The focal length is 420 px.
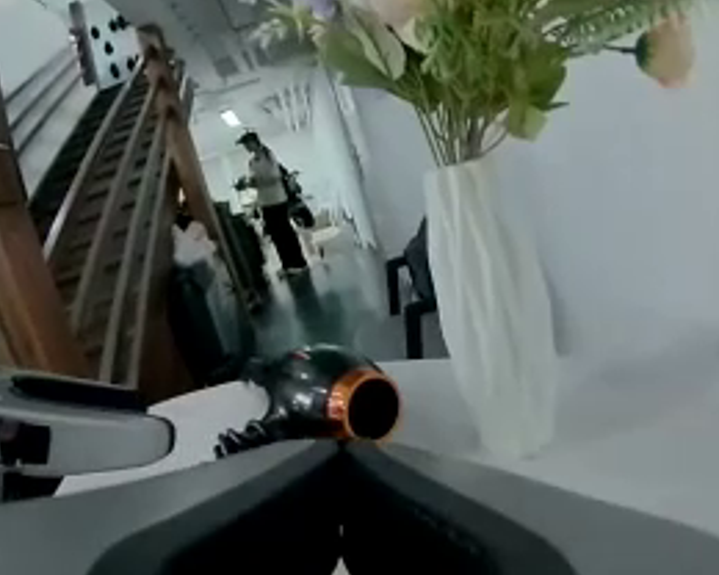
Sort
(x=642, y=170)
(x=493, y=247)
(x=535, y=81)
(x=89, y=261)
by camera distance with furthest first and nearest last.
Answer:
(x=89, y=261) → (x=642, y=170) → (x=493, y=247) → (x=535, y=81)

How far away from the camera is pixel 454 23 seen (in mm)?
164

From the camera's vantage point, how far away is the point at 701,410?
24.9 centimetres

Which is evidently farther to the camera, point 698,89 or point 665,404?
point 698,89

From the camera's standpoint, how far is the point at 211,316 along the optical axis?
2.145 m

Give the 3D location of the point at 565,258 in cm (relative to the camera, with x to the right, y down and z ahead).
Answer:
(46.5, -6.0, 89.0)

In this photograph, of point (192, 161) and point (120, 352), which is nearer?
point (120, 352)

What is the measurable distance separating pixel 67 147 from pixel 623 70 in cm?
416.1

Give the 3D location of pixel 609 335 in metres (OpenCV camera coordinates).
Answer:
(0.526, 0.109, 0.810)

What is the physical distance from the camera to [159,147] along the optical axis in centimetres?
218.9

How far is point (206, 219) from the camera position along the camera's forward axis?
8.494ft

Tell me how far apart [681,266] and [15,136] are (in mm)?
3950

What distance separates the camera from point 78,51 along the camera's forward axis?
400.8 cm

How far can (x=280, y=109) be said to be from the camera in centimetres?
420.9

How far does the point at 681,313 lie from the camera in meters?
0.580

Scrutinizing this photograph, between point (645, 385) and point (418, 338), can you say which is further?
point (418, 338)

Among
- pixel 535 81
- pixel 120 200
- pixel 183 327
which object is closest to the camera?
pixel 535 81

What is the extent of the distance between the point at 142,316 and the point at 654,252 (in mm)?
1735

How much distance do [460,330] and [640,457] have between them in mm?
147

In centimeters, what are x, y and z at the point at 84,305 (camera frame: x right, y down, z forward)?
(-84.0, 6.7, 114.4)

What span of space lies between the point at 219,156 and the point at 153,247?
2397 millimetres

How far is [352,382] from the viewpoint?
0.293 metres

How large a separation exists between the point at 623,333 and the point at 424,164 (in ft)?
3.722
